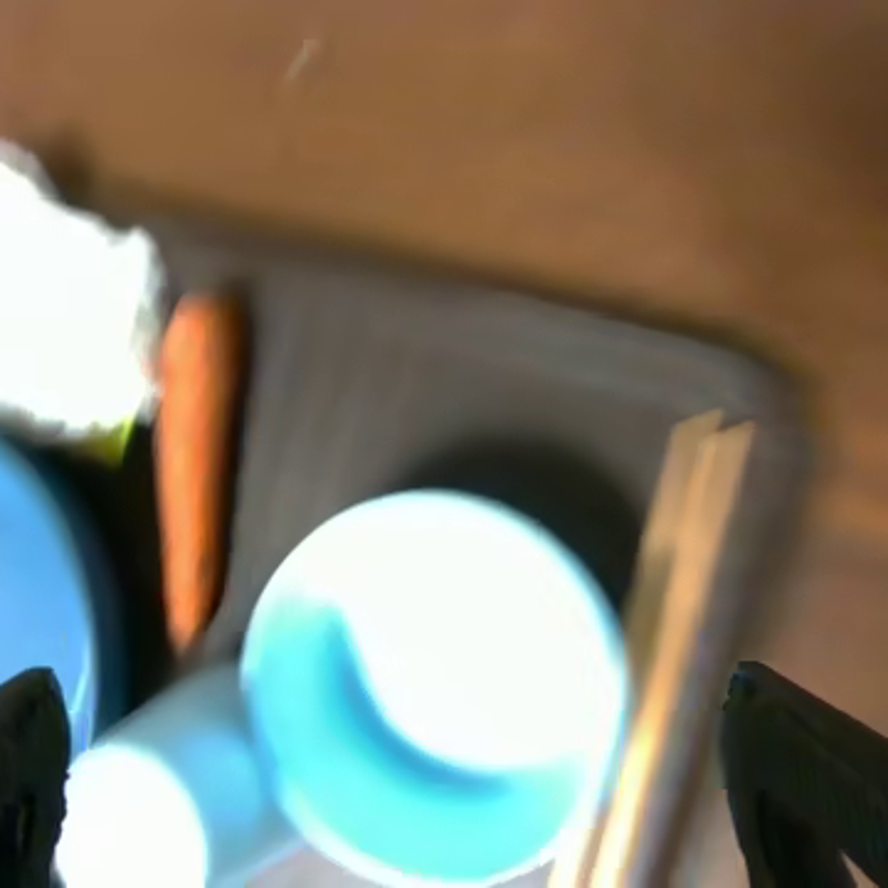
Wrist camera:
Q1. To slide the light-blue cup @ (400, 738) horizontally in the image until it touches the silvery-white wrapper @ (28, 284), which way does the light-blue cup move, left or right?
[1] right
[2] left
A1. [2]

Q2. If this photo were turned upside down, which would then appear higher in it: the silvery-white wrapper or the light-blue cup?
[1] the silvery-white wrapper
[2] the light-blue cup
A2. [2]

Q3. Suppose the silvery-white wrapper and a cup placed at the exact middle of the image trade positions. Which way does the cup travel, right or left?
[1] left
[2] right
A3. [1]

